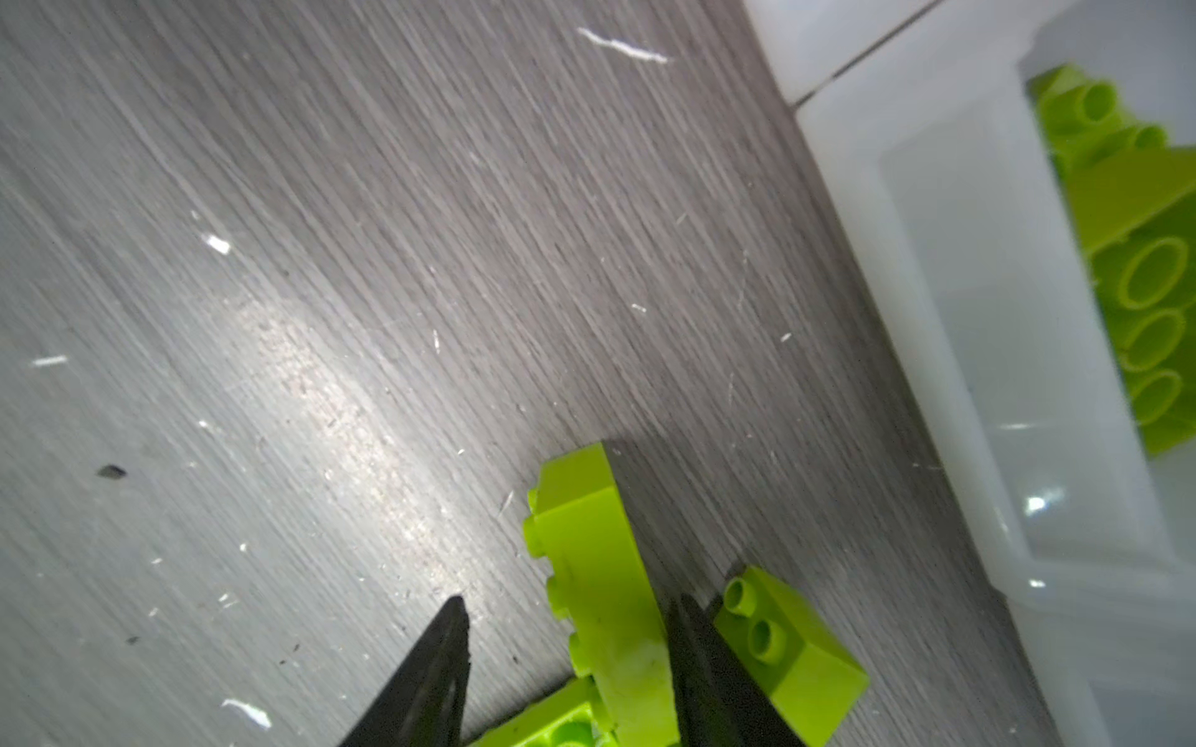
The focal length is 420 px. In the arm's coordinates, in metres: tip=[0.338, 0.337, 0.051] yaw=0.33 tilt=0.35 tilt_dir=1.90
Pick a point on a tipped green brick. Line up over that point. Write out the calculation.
Tipped green brick: pixel (602, 582)
Going straight down, the gripper lands at: (567, 611)
Offset right in the image ≈ 0.008 m
Offset up in the image ≈ 0.007 m
Image right, in the arm's axes = (cos(yaw), sin(yaw)) = (cos(0.33), sin(0.33)) = (0.946, 0.324)
Image up, in the arm's axes = (-sin(yaw), cos(yaw)) = (-0.324, 0.946)
Move = offset right · image right + offset up · image up = 0.008 · (0.946, 0.324) + 0.007 · (-0.324, 0.946) = (0.005, 0.009) m
Goal = tip + move = (0.338, 0.337) + (0.005, 0.009) = (0.343, 0.346) m
Length of the move = √(0.005² + 0.009²) = 0.010 m
Lined up to begin with (within 0.02 m)? 0.010 < 0.02, so yes
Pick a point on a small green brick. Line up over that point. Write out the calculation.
Small green brick: pixel (790, 652)
Going straight down, the gripper lands at: (567, 611)
Offset right in the image ≈ 0.054 m
Offset up in the image ≈ -0.013 m
Image right, in the arm's axes = (cos(yaw), sin(yaw)) = (cos(0.33), sin(0.33)) = (0.946, 0.324)
Image up, in the arm's axes = (-sin(yaw), cos(yaw)) = (-0.324, 0.946)
Move = offset right · image right + offset up · image up = 0.054 · (0.946, 0.324) + (-0.013) · (-0.324, 0.946) = (0.055, 0.005) m
Goal = tip + move = (0.338, 0.337) + (0.055, 0.005) = (0.393, 0.342) m
Length of the move = √(0.055² + 0.005²) = 0.055 m
Lined up to begin with (within 0.02 m)? 0.055 ≥ 0.02, so no
